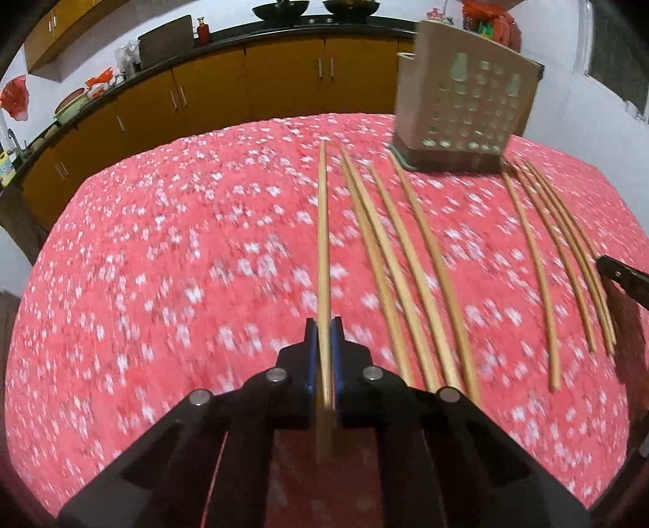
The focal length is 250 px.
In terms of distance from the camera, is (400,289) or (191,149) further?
(191,149)

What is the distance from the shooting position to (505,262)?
0.486 ft

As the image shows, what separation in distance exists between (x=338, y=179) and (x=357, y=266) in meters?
0.09

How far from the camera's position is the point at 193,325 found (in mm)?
130

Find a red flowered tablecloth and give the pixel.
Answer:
[162,264]

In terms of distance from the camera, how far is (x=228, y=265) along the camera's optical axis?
155 mm

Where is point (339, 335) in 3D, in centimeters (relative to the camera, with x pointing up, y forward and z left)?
(-3.0, 10.4, -0.7)

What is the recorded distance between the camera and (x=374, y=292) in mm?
140

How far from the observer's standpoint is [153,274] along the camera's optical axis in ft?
0.50

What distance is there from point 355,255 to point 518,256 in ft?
0.43

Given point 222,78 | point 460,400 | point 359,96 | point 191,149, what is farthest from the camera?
point 359,96

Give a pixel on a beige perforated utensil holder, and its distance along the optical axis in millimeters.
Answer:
(463, 109), 157 millimeters

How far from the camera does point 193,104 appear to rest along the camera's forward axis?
0.95m

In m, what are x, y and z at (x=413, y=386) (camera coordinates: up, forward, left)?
(-0.059, 0.106, -0.044)

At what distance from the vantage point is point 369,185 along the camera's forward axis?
0.652 ft

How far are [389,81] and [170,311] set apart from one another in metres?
1.40

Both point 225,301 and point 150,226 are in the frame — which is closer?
point 225,301

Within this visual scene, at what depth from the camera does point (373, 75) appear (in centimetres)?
98.5

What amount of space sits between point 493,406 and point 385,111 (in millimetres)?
1442
